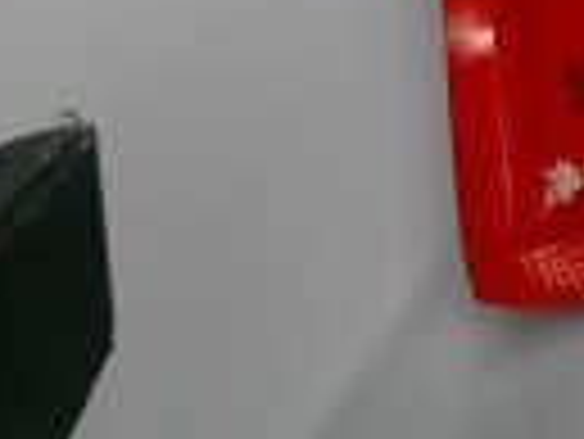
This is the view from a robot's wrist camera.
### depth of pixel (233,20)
183 millimetres

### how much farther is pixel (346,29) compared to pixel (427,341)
30 millimetres

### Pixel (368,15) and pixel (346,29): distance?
5 millimetres

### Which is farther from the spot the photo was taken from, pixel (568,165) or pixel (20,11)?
pixel (20,11)

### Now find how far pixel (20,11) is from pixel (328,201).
80 millimetres

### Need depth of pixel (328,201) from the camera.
161 millimetres

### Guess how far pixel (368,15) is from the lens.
176 millimetres

